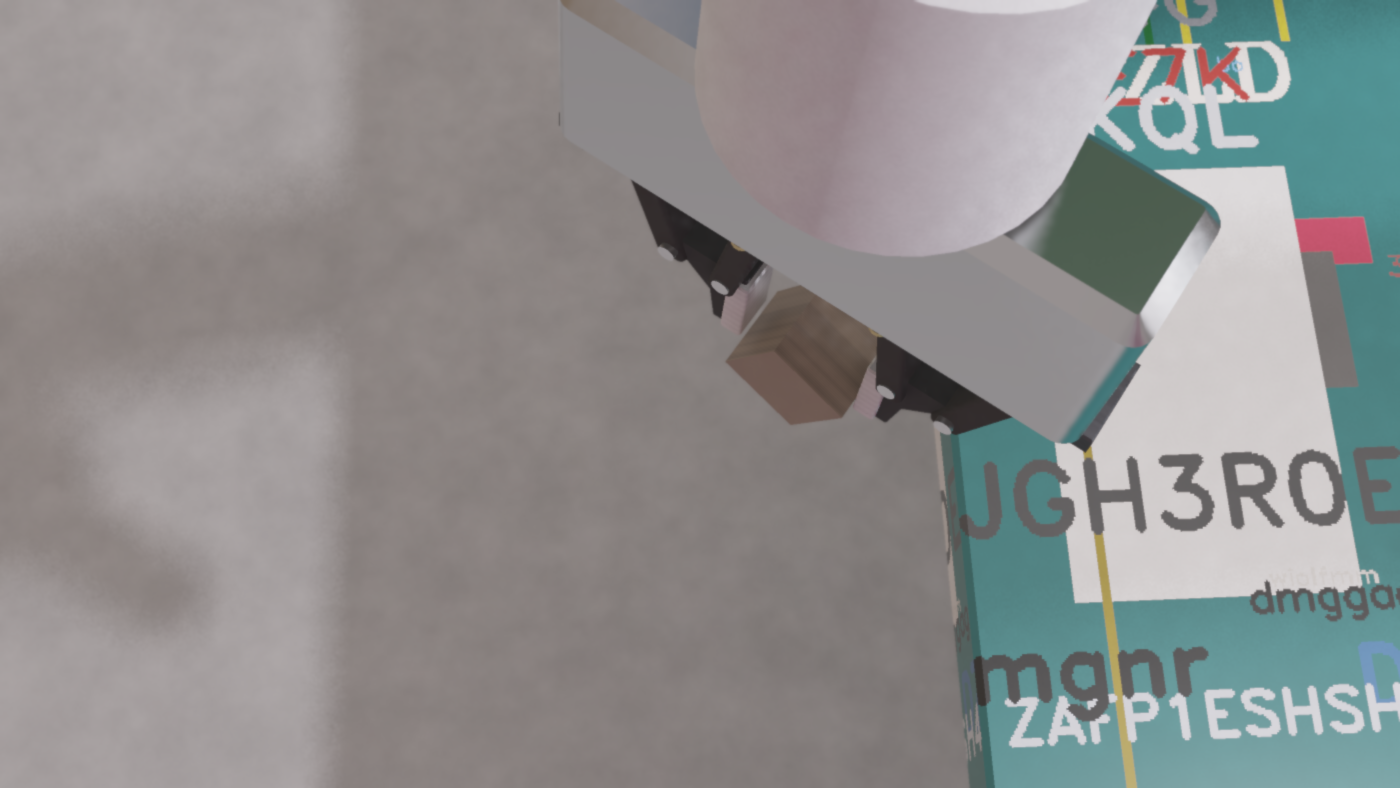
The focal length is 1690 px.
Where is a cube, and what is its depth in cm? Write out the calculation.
Pixel: (805, 356)
Endpoints: (755, 321), (856, 396)
Size in the image = sqrt((856 - 755)^2 + (396 - 321)^2) = 126 px
Real size ≈ 3.1 cm
Depth = focal length * real size / size in the image = 1690 * 3.1 / 126 = 41.6 cm
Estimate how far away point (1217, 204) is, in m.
0.52
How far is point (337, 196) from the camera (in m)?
1.46
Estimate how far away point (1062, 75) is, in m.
0.24
